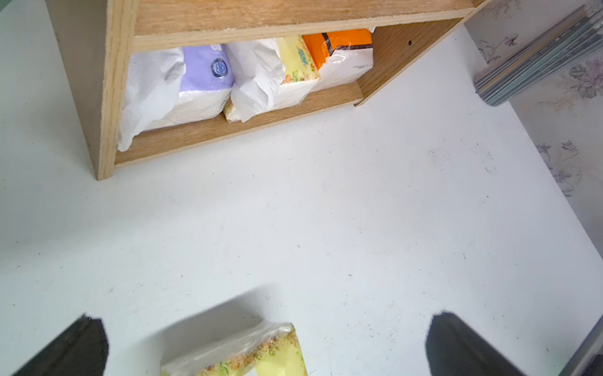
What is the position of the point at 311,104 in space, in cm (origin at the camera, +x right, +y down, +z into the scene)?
(1.0, -9.0, 38.3)

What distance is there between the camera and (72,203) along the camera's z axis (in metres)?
0.255

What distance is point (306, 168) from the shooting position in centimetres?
38.0

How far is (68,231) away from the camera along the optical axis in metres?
0.251

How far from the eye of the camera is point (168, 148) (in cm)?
28.5

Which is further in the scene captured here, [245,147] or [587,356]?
[587,356]

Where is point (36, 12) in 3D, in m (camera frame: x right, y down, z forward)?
(-0.243, -0.150, 0.273)

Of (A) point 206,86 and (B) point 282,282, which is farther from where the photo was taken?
(B) point 282,282

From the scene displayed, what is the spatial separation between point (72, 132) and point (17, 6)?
0.126m

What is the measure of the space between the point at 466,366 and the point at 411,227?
1.180 feet

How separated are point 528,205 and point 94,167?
61.1 centimetres

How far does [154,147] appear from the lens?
0.914 feet

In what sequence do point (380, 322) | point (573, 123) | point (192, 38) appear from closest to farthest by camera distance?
point (192, 38) → point (380, 322) → point (573, 123)

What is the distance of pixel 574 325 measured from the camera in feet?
1.770

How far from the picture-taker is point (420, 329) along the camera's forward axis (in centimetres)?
39.8

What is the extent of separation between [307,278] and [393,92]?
0.291 m

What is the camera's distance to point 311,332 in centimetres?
33.2

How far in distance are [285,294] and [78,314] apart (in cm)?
16.6

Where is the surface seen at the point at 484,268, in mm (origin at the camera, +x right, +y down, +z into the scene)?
(231, 92, 481)

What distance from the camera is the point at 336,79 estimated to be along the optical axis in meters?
0.377

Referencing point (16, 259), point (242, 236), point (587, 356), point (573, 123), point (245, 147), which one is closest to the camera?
point (16, 259)

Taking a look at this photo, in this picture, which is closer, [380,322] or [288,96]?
[288,96]

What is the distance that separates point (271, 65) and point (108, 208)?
17.4 centimetres
